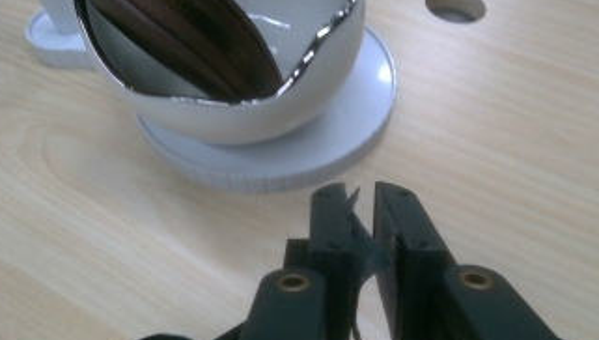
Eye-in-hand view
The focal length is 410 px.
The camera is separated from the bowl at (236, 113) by 17.5 centimeters.
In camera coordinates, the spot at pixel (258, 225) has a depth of 21.7 centimeters.
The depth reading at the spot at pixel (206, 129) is 18.8 centimeters.
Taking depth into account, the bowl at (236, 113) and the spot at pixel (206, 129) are 2.1 centimeters apart.
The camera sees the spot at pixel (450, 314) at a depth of 6.4 centimeters.
